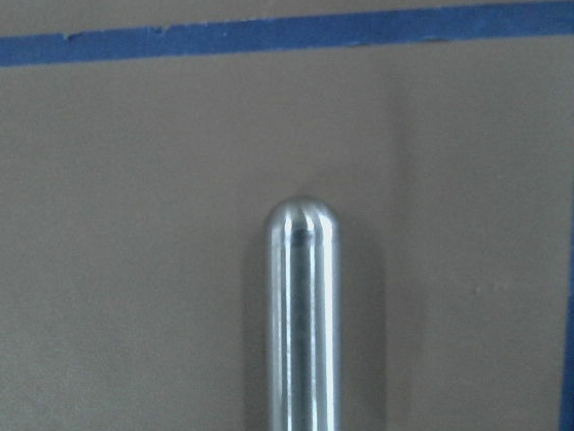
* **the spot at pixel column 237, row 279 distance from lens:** 16 centimeters
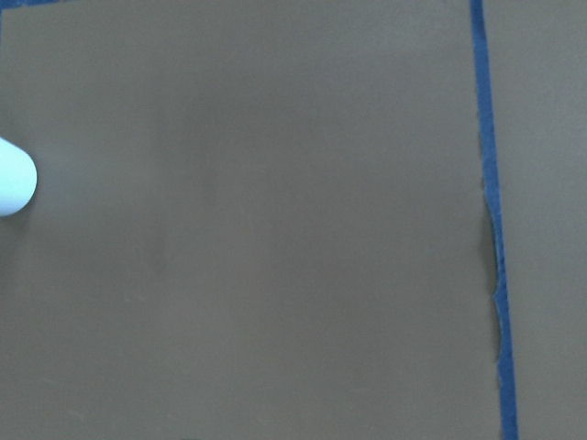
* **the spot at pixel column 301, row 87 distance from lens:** 32 centimeters
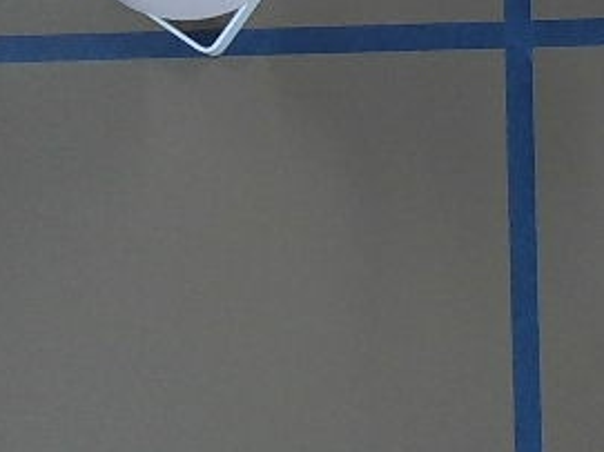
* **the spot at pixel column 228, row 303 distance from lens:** 39 centimeters
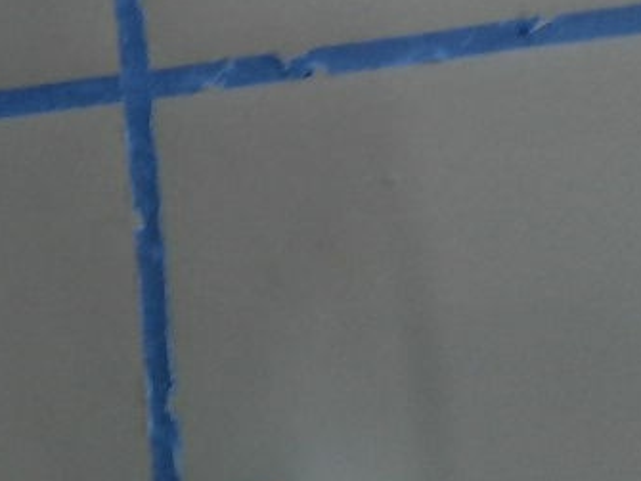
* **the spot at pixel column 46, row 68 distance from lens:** 29 centimeters
